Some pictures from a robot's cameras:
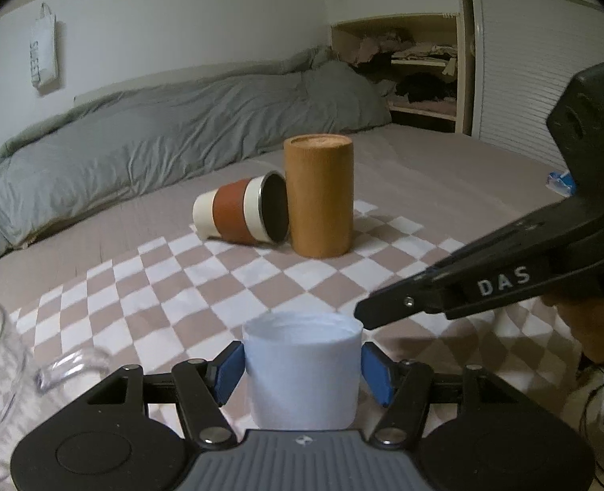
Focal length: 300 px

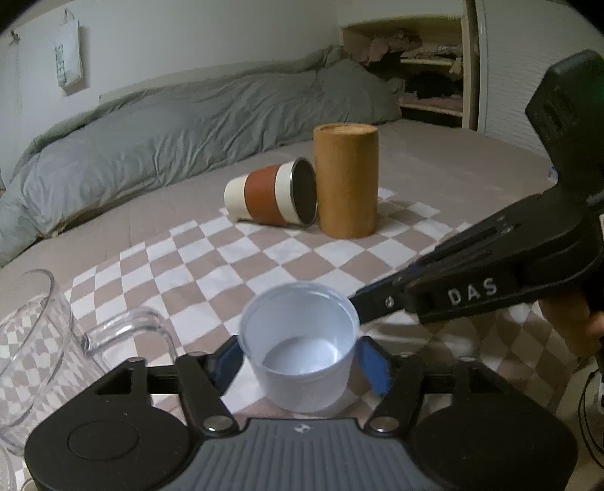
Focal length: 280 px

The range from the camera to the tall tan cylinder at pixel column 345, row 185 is 272mm.
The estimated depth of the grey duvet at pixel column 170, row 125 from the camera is 802mm.
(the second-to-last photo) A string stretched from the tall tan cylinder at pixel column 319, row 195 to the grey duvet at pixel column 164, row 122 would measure 869mm.
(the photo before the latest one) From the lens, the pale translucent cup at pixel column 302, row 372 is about 113mm away.
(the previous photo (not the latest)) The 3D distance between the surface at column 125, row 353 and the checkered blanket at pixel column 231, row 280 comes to 127mm.
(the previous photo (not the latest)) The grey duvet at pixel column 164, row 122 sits 889mm from the camera.
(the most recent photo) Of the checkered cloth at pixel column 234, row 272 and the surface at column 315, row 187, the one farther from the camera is the surface at column 315, row 187.
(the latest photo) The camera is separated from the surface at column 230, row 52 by 1024mm.
